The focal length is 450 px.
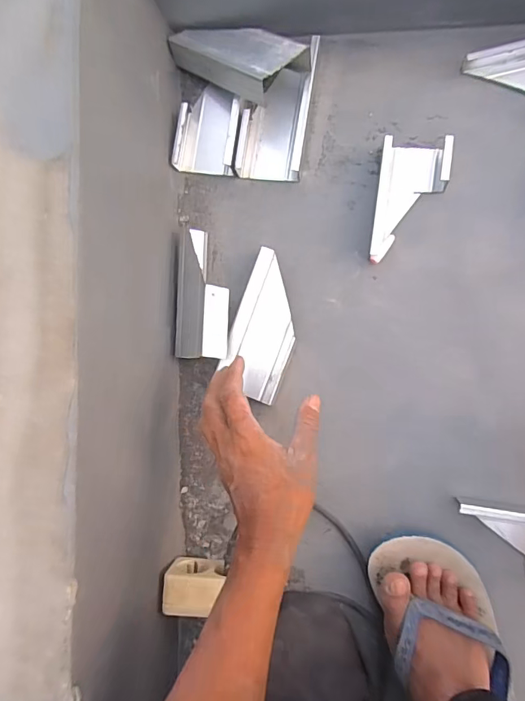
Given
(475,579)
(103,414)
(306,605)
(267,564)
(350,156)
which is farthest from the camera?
(350,156)

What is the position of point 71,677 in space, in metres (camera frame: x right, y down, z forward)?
(-0.148, 0.253, 0.348)

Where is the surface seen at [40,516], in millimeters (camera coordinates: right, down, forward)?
(-174, 130, 354)

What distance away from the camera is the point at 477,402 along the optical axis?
505 millimetres

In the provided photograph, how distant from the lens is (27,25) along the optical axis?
0.38m

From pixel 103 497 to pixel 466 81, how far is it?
59.1 cm

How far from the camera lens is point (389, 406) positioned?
535mm

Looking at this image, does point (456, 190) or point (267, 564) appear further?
point (456, 190)

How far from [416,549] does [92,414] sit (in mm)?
361

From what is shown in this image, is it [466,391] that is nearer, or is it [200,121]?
[466,391]

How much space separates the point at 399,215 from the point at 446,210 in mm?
55

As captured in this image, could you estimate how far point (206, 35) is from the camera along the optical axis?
53.1 cm

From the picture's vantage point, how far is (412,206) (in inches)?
20.73

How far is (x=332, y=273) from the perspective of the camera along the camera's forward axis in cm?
54.1

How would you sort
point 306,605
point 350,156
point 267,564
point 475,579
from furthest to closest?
point 350,156
point 475,579
point 306,605
point 267,564

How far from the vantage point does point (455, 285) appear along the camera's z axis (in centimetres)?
52.2

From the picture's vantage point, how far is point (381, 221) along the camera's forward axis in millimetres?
512

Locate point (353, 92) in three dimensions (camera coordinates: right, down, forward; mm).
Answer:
(110, -313, 547)

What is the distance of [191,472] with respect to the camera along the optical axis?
0.56 m

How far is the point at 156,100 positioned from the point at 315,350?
1.139 ft

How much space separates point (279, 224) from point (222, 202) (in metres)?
0.08

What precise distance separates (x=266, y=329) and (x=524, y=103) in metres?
0.39

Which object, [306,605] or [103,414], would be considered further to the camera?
[306,605]
